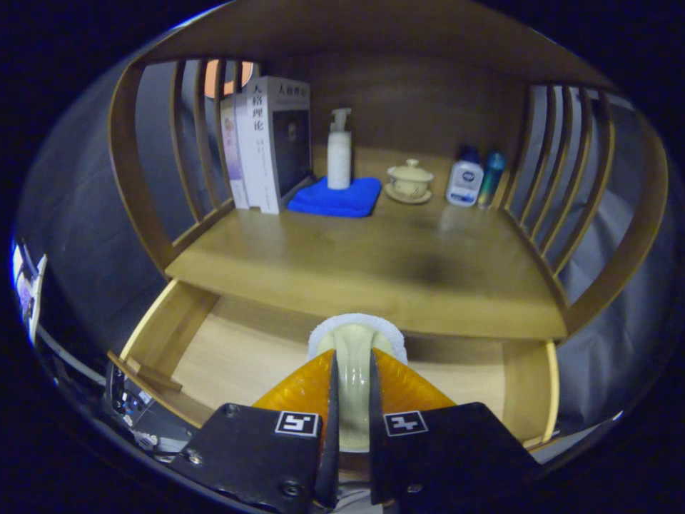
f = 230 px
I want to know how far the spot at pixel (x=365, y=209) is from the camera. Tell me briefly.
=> 34.2 cm.
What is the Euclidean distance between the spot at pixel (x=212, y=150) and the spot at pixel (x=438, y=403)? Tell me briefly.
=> Just about 46.2 cm.
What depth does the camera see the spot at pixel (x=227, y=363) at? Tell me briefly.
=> The depth is 26.6 cm.
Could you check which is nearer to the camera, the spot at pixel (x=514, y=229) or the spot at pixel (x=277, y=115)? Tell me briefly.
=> The spot at pixel (x=277, y=115) is closest.
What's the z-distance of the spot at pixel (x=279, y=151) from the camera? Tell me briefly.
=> 32.1 cm from the camera.
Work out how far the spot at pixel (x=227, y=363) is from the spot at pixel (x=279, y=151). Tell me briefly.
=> Just about 37.6 cm.
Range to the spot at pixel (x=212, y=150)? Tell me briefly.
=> About 31.2 cm.
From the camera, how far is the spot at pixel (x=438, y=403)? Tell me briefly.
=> Close to 7.0 cm.
